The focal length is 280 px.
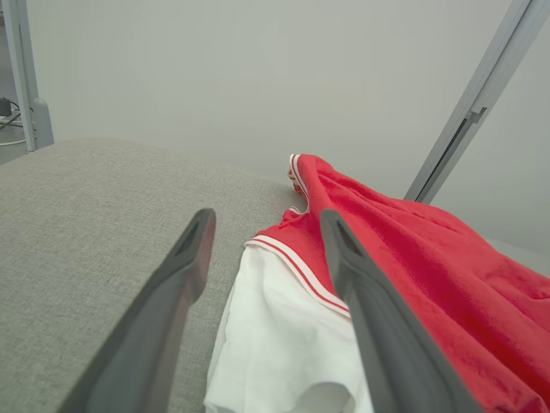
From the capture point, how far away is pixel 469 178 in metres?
0.636

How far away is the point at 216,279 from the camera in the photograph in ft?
0.707

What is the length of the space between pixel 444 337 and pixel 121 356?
0.216 meters

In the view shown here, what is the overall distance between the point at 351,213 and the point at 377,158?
408 millimetres

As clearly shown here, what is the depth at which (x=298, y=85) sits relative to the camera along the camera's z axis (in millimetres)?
598

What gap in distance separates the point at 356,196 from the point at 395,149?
1.317 feet

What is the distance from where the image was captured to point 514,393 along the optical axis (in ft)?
0.537

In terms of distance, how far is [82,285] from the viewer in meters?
0.187

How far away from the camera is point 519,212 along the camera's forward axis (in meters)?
0.653

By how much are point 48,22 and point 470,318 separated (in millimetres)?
943

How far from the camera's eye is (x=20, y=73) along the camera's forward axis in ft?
2.289

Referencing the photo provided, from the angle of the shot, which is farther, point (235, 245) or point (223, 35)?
point (223, 35)

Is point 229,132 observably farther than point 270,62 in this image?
Yes

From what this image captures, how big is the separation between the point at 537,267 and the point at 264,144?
1.785 ft

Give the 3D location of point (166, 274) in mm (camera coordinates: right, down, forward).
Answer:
(-29, 18, 76)

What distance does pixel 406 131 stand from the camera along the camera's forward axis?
0.609 metres

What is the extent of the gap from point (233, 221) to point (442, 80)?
53.4 cm

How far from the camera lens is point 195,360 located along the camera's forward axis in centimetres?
16.5

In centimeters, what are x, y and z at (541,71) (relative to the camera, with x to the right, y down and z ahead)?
(51.1, -25.9, 50.2)

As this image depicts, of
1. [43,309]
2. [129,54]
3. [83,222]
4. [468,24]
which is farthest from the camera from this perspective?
[129,54]

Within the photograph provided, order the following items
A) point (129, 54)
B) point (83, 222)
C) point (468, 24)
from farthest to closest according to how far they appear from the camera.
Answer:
point (129, 54), point (468, 24), point (83, 222)

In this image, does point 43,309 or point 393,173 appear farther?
point 393,173

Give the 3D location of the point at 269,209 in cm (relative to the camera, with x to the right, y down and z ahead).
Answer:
(-0.6, 0.3, 31.6)
